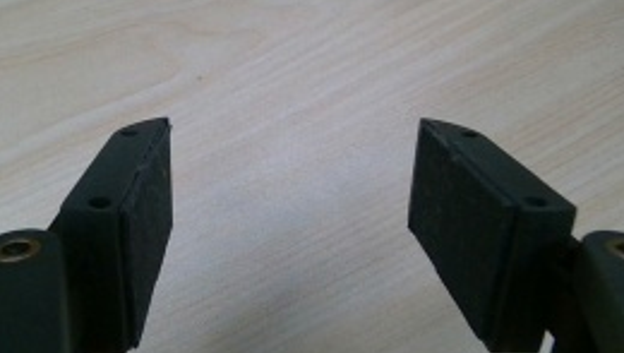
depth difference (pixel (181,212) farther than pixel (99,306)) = 69 mm
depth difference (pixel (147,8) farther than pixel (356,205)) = 28 mm
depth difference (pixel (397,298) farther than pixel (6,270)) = 75 mm
